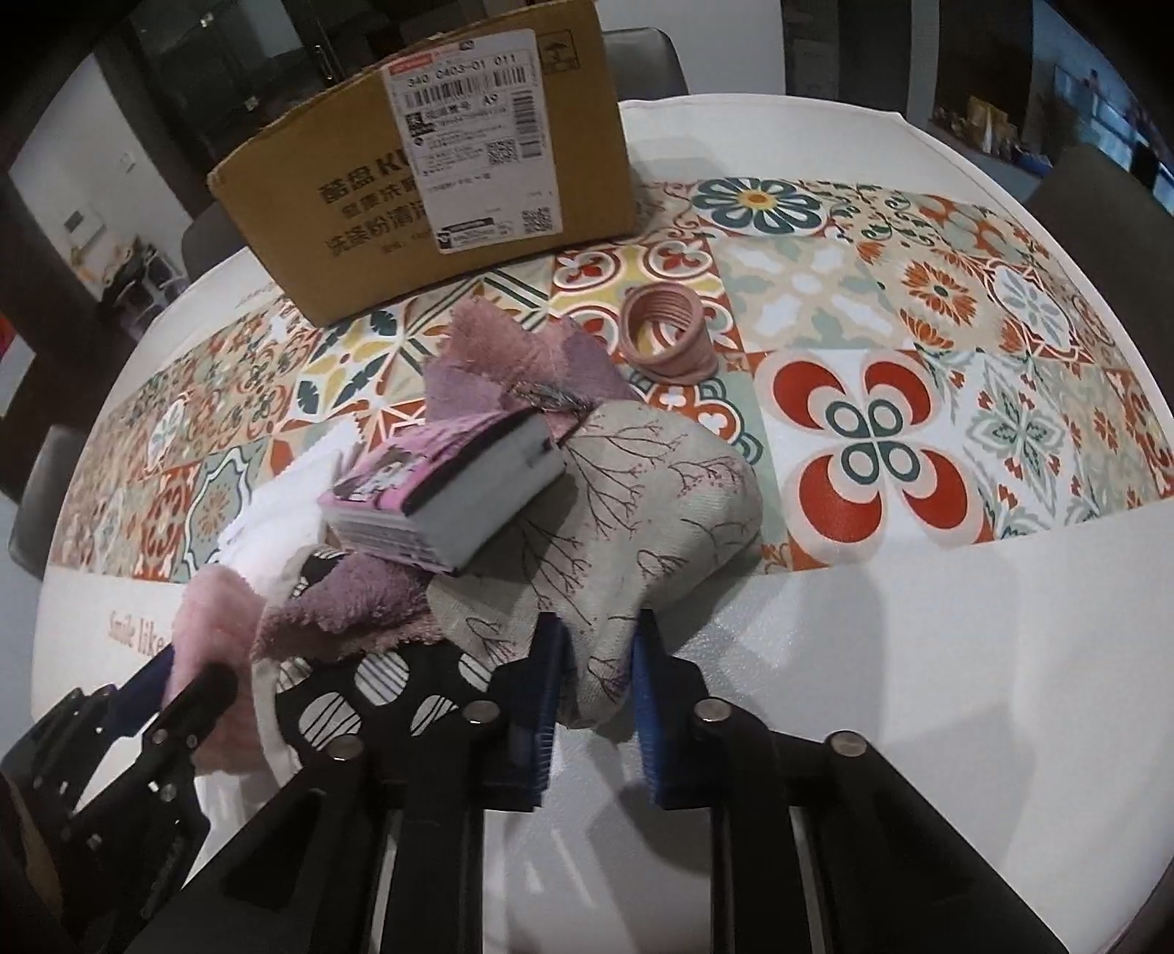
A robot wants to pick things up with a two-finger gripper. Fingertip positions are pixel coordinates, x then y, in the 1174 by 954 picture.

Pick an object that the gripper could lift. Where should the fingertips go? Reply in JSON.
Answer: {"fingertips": [[596, 358], [726, 326]]}

